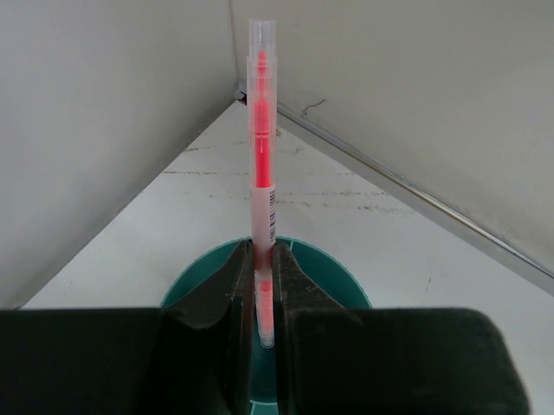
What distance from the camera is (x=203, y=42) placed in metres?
0.355

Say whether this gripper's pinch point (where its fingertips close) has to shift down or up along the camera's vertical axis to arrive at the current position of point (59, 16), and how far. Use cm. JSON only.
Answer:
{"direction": "up", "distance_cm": 14.5}

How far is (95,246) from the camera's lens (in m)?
0.325

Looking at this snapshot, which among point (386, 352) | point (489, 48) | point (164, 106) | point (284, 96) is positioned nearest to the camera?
point (386, 352)

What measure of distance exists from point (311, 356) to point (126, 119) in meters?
0.342

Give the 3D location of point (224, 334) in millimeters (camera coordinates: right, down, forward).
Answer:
(-9, 21, 58)

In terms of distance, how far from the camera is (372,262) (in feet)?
1.117

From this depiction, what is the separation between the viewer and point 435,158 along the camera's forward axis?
35.2 cm

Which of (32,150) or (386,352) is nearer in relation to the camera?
(386,352)

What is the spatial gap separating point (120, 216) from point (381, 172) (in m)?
0.289

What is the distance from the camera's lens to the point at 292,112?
1.412ft

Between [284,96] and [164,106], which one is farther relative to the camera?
[284,96]

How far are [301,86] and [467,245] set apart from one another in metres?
0.254

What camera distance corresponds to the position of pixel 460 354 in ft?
0.103

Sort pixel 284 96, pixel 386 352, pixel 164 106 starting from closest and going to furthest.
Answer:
pixel 386 352
pixel 164 106
pixel 284 96

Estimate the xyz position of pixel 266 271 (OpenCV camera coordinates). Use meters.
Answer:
(-0.005, 0.024, 0.137)

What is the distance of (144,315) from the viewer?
0.034 metres

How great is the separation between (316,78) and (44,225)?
1.011 feet

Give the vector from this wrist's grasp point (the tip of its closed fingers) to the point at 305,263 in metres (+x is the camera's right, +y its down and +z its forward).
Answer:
(0.026, 0.022, 0.105)

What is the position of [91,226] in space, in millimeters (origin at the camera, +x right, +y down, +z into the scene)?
(-195, 14, 349)

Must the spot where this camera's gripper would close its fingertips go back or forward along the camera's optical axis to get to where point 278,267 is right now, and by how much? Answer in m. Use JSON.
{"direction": "back", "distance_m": 0.040}

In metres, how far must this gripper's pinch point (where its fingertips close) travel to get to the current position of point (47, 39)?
0.210

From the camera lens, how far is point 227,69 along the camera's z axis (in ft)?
1.376

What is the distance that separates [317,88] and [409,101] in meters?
0.108

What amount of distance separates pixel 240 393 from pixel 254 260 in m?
0.054

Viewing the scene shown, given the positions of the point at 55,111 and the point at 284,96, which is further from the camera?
the point at 284,96

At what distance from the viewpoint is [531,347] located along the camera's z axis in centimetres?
31.7
